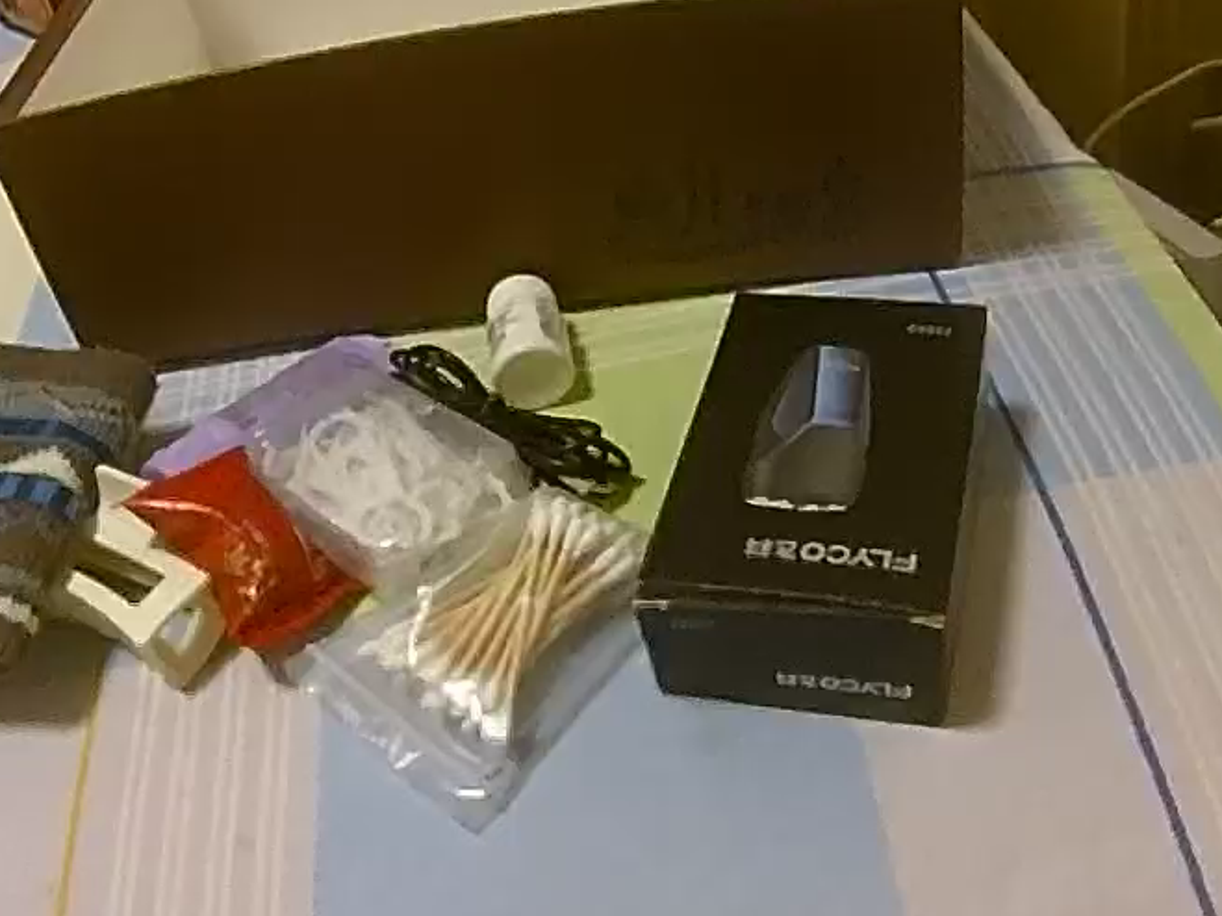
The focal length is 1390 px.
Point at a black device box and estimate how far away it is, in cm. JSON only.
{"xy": [814, 508], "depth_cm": 35.0}
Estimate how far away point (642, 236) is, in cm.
47.3
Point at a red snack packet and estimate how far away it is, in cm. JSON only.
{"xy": [217, 516], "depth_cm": 40.2}
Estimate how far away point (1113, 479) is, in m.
0.394
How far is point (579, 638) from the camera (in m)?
0.393
